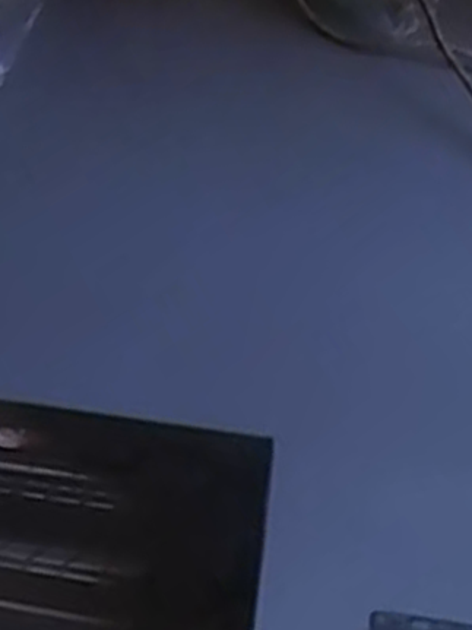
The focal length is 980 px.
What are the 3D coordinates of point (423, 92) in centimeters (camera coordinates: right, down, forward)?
(17.3, -20.7, 92.0)

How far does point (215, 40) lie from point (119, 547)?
2.126 ft

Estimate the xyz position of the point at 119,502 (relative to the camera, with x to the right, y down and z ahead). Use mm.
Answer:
(-147, 232, 1251)

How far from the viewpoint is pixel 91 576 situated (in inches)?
48.94

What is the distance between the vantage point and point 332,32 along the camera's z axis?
956mm

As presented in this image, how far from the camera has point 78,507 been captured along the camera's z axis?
49.79 inches

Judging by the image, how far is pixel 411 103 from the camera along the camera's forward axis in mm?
921

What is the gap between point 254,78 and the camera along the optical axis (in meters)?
0.95

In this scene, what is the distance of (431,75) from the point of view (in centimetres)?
92.4

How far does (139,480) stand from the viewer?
122.6 cm

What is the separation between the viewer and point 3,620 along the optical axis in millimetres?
1331

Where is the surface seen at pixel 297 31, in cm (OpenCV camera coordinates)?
(6.2, -28.5, 97.8)

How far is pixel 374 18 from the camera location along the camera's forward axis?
0.94 m
